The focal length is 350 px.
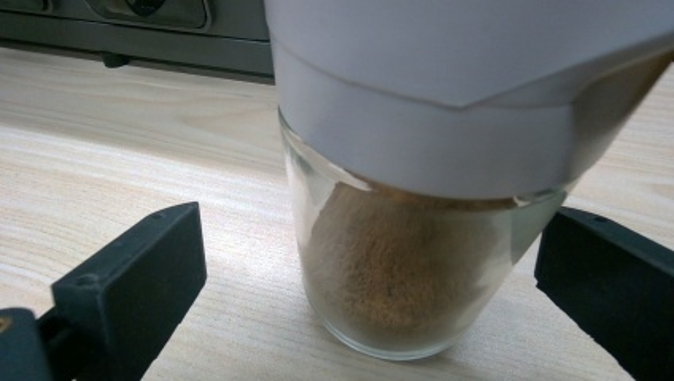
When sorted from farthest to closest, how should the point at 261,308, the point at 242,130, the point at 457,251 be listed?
the point at 242,130 > the point at 261,308 > the point at 457,251

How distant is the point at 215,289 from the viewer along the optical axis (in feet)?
0.414

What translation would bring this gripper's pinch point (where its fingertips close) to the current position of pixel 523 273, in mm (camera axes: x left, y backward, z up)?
(-63, -19, -26)

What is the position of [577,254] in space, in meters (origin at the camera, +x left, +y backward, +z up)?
(-0.051, -0.072, -0.014)

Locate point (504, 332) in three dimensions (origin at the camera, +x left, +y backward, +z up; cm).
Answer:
(-5.7, -11.6, -4.8)

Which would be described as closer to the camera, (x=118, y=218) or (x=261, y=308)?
(x=261, y=308)

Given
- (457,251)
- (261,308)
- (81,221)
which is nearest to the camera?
(457,251)

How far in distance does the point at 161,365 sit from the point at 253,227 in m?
0.058

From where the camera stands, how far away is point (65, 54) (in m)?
0.243

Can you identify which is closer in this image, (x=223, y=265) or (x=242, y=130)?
(x=223, y=265)

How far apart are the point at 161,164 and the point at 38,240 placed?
0.057 meters

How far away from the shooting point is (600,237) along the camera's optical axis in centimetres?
6.7

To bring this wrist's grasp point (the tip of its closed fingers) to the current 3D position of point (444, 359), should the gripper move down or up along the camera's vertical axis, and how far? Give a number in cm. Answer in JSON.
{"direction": "down", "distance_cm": 4.8}

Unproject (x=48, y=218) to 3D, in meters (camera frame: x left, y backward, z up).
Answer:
(0.124, -0.148, -0.012)

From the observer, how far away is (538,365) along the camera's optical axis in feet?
0.358

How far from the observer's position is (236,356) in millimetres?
110

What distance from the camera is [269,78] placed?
0.751 ft

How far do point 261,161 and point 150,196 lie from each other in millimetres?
53

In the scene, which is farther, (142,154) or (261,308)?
(142,154)

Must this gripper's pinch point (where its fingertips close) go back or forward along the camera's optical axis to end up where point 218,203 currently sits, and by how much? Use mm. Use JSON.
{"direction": "forward", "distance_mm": 42}

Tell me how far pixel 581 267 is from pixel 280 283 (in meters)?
0.093

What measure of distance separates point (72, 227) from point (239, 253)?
0.242 ft

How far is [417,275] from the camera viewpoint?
0.069m

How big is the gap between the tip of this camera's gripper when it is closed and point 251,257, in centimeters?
5.2

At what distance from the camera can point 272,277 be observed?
0.130 m

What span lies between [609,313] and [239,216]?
0.416ft

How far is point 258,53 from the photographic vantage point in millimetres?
204
